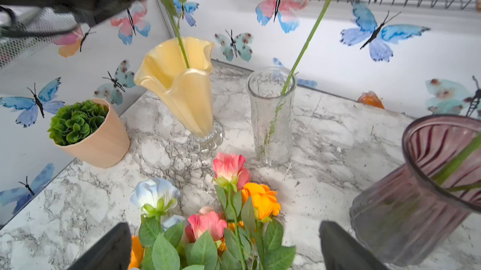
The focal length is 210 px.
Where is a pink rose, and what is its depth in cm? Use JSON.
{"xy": [205, 221], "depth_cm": 32.2}
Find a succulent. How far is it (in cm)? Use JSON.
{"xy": [77, 120], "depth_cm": 46.2}
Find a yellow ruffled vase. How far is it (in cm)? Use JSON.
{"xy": [180, 86], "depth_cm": 33.0}
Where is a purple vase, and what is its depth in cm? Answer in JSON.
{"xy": [407, 214], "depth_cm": 24.4}
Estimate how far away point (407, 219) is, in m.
0.25
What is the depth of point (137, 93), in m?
0.75
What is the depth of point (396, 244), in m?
0.27
